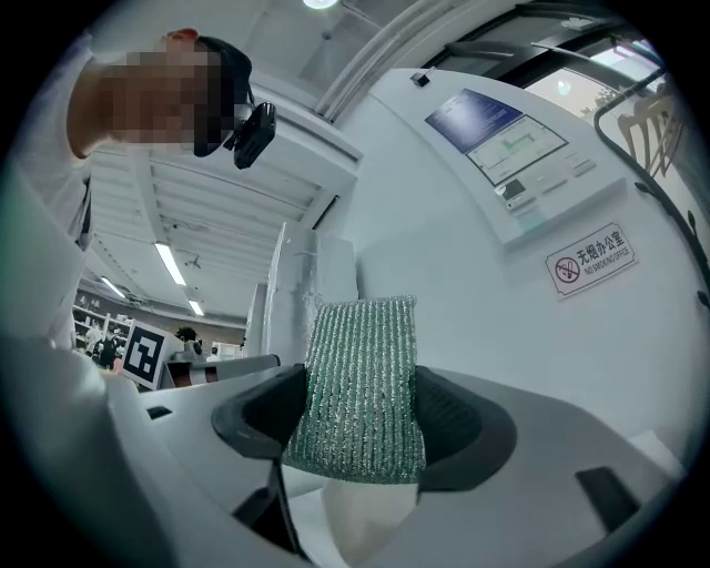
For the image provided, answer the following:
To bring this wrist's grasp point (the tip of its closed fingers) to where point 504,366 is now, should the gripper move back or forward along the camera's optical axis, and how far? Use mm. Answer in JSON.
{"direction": "forward", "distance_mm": 208}

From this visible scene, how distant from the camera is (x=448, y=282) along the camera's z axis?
0.50 metres

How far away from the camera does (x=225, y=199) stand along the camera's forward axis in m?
1.36

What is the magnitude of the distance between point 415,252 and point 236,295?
3.87m

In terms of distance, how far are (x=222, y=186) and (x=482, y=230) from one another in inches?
79.57

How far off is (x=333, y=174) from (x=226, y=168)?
3.267ft

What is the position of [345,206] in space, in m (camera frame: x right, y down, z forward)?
(-0.082, -0.601, 1.231)

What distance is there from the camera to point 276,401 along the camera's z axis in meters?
0.06

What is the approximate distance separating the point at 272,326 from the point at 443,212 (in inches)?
28.37

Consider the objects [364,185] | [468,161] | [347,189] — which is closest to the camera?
[468,161]

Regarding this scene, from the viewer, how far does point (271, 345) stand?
457mm

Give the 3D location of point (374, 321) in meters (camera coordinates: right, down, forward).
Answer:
(0.012, 0.024, 0.108)

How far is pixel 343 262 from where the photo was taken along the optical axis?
77.1 cm

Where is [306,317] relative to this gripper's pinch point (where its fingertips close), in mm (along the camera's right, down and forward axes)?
(-162, 63, 447)

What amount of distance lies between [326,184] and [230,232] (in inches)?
57.12

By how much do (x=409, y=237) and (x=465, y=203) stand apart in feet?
0.83

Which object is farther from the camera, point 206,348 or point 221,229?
point 206,348

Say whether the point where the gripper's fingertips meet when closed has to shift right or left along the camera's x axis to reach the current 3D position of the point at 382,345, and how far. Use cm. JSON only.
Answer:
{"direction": "right", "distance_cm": 2.3}

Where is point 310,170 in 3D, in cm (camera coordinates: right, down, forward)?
(-34.5, -85.3, 109.0)

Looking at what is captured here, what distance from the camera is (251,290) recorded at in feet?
10.16

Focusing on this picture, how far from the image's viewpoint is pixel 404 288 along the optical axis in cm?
63.6

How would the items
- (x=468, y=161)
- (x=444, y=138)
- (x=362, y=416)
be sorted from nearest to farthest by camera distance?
(x=362, y=416) < (x=468, y=161) < (x=444, y=138)

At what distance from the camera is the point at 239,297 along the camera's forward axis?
330.7cm

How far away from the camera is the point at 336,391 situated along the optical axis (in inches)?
3.54

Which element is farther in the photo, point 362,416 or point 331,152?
point 331,152

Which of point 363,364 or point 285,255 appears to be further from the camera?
point 285,255

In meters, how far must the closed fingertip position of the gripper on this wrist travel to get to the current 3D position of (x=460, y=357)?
0.46
